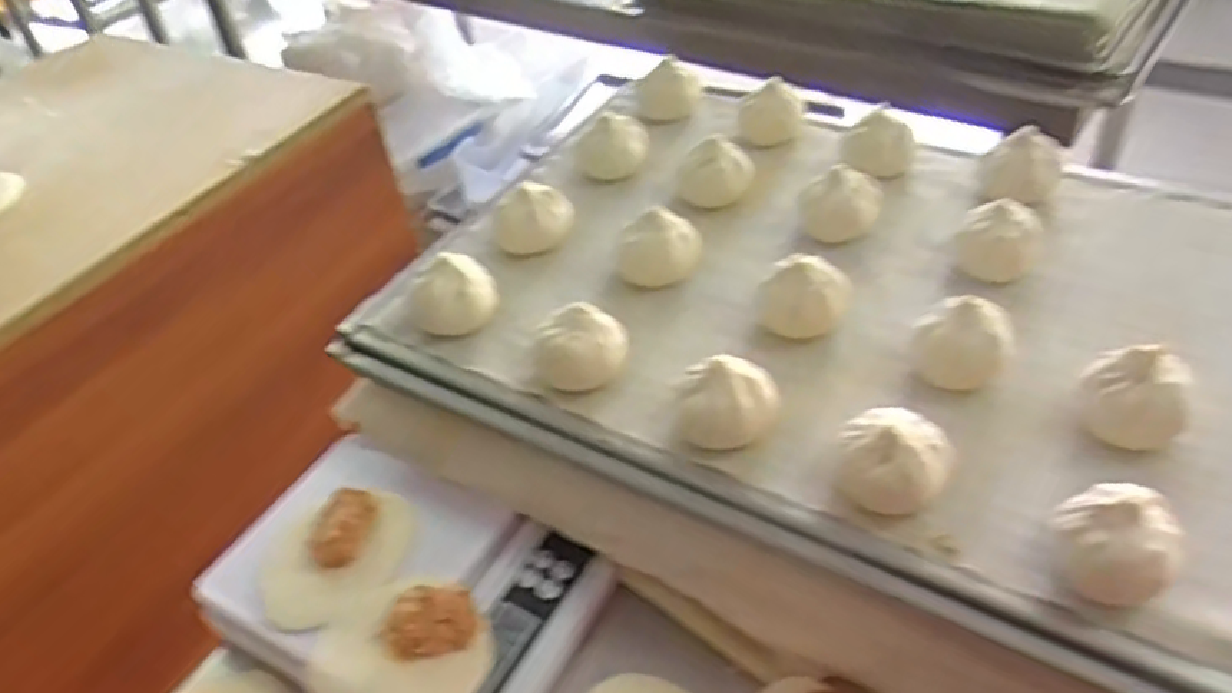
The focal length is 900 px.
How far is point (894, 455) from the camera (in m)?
0.439
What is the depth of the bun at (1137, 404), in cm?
47.3
